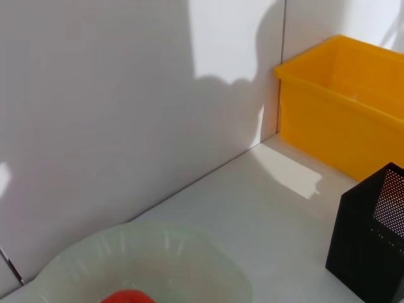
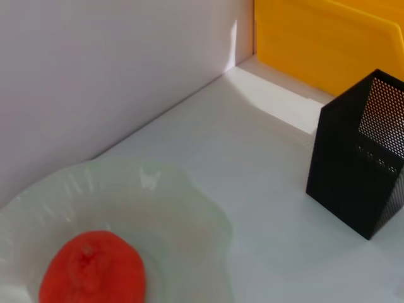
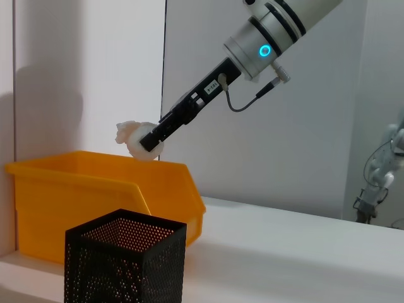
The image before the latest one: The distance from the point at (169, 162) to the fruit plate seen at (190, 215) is 8.5 centimetres.
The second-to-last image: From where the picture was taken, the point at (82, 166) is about 37.2 centimetres away.
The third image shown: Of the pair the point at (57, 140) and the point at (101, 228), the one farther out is the point at (57, 140).
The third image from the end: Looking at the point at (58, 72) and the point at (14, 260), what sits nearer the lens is the point at (58, 72).
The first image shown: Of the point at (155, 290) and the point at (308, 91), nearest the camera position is the point at (155, 290).
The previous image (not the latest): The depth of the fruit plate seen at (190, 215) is 35.8 centimetres.
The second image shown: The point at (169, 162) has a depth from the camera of 42.4 centimetres.
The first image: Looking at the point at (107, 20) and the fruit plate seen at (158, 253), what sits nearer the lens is the point at (107, 20).
